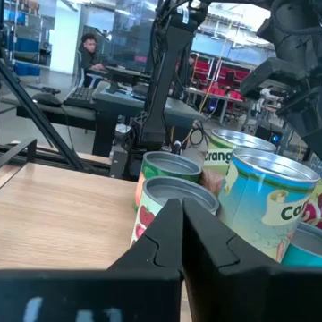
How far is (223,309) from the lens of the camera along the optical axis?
2.25 inches

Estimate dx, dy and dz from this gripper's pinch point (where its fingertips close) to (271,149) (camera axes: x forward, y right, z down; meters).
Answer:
(0.185, 0.104, -0.031)

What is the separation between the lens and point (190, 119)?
1.261 m

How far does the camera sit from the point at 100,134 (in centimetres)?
117.0

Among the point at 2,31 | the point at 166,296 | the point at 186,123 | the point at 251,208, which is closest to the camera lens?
the point at 166,296

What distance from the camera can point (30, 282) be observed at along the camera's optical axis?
0.111 ft

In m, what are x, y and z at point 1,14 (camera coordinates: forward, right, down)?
(0.615, -0.348, -0.318)

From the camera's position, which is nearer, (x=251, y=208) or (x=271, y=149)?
(x=251, y=208)

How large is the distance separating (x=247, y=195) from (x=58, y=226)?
16.4 centimetres

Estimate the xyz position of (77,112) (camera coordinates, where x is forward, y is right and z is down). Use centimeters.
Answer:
(115.9, -33.8, -19.3)

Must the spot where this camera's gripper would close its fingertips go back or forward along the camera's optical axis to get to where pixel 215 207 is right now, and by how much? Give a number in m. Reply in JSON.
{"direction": "forward", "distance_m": 0.123}

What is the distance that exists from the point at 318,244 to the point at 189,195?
12.9 centimetres

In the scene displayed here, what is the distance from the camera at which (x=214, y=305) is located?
0.063m

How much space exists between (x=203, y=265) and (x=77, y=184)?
11.73 inches

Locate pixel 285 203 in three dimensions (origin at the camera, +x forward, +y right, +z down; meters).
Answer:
(0.210, 0.088, 0.030)

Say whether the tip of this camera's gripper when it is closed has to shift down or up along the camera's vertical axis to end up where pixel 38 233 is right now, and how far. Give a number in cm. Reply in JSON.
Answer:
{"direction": "down", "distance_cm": 4.2}

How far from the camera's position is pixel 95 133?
117.4 centimetres

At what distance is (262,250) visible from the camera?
224mm

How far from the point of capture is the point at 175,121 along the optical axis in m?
1.247

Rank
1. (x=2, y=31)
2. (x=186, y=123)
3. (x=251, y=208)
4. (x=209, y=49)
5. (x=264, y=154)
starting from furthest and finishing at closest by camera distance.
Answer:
(x=209, y=49) > (x=186, y=123) > (x=2, y=31) > (x=264, y=154) > (x=251, y=208)

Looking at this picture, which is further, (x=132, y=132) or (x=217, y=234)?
(x=132, y=132)

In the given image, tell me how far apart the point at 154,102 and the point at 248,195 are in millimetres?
471

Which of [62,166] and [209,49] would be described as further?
[209,49]

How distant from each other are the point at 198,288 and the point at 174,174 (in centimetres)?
20.7

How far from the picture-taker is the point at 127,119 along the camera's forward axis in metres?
1.157

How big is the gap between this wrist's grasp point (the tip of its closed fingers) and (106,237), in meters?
0.167

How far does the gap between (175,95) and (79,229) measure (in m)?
1.450
